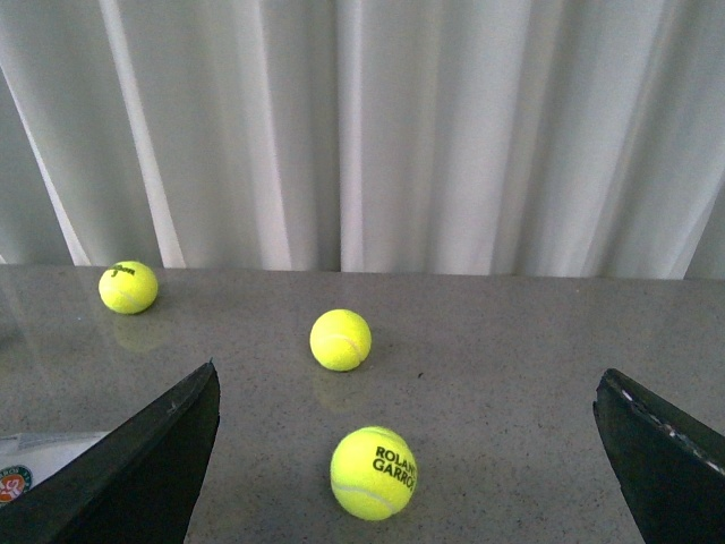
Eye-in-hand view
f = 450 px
1. Forward distance along the gripper's pointing direction, fingertips to the can at <33, 464>?
A) 4.0 in
B) 7.2 in
C) 12.9 in
D) 2.2 in
B
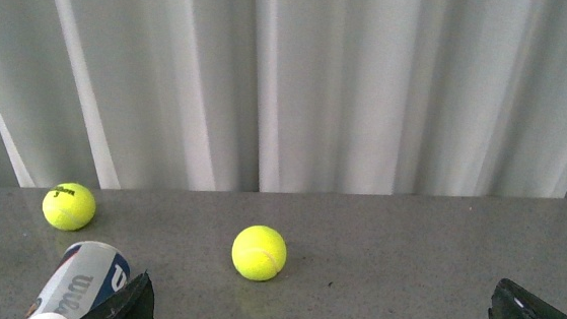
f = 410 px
2. Forward distance along the gripper's pointing direction, fingertips to the can at <69, 294>?
A) 8.3 in
B) 4.1 in
A
